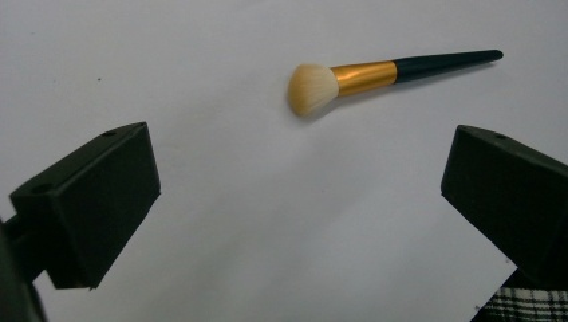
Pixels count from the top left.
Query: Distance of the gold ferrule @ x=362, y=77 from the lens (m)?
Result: Approximately 0.198 m.
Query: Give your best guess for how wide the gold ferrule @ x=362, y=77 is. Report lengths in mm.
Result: It's about 19 mm across.
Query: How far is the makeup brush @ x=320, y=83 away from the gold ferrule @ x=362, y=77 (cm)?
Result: Just about 3.2 cm.
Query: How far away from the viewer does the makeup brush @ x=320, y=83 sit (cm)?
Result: The depth is 18.8 cm.
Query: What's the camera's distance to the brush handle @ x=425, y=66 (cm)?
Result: It's 21.1 cm away.
